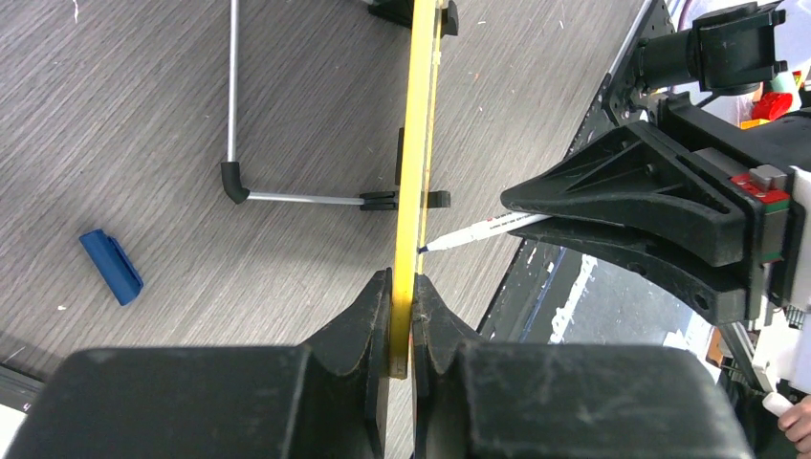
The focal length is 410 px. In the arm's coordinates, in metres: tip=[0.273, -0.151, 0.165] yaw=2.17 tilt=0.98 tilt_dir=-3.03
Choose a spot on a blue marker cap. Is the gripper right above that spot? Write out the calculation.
Blue marker cap: pixel (102, 248)
Going straight down, the gripper lands at: (269, 249)
Gap right in the picture ≈ -0.091 m
Gap up in the picture ≈ 0.005 m
Picture right, in the arm's axes = (cos(yaw), sin(yaw)) = (cos(2.17), sin(2.17)) = (-0.564, 0.826)
Picture up, in the arm's axes = (-sin(yaw), cos(yaw)) = (-0.826, -0.564)
Move = gap right × picture right + gap up × picture up = -0.091 × (-0.564, 0.826) + 0.005 × (-0.826, -0.564) = (0.047, -0.078) m
Target = tip + move = (0.273, -0.151) + (0.047, -0.078) = (0.320, -0.229) m
Distance to move = √(0.047² + (-0.078)²) = 0.091 m
Lined up (within 0.02 m)? 0.091 ≥ 0.02, so no
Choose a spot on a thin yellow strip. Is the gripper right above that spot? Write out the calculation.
Thin yellow strip: pixel (427, 21)
Going straight down, the gripper lands at: (269, 249)
Gap right in the picture ≈ -0.012 m, after correcting for the viewing angle (in raw pixels, the point is right of the landing spot)
Gap up in the picture ≈ 0.077 m
Picture right, in the arm's axes = (cos(yaw), sin(yaw)) = (cos(2.17), sin(2.17)) = (-0.564, 0.826)
Picture up, in the arm's axes = (-sin(yaw), cos(yaw)) = (-0.826, -0.564)
Move = gap right × picture right + gap up × picture up = -0.012 × (-0.564, 0.826) + 0.077 × (-0.826, -0.564) = (-0.057, -0.053) m
Target = tip + move = (0.273, -0.151) + (-0.057, -0.053) = (0.216, -0.204) m
Distance to move = √((-0.057)² + (-0.053)²) = 0.078 m
Lined up (within 0.02 m)? 0.078 ≥ 0.02, so no
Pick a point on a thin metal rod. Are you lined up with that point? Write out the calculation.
Thin metal rod: pixel (260, 196)
Going straight down, the gripper lands at: (269, 249)
Gap right in the picture ≈ -0.008 m
Gap up in the picture ≈ 0.034 m
Picture right, in the arm's axes = (cos(yaw), sin(yaw)) = (cos(2.17), sin(2.17)) = (-0.564, 0.826)
Picture up, in the arm's axes = (-sin(yaw), cos(yaw)) = (-0.826, -0.564)
Move = gap right × picture right + gap up × picture up = -0.008 × (-0.564, 0.826) + 0.034 × (-0.826, -0.564) = (-0.024, -0.026) m
Target = tip + move = (0.273, -0.151) + (-0.024, -0.026) = (0.249, -0.177) m
Distance to move = √((-0.024)² + (-0.026)²) = 0.035 m
Lined up (within 0.02 m)? 0.035 ≥ 0.02, so no
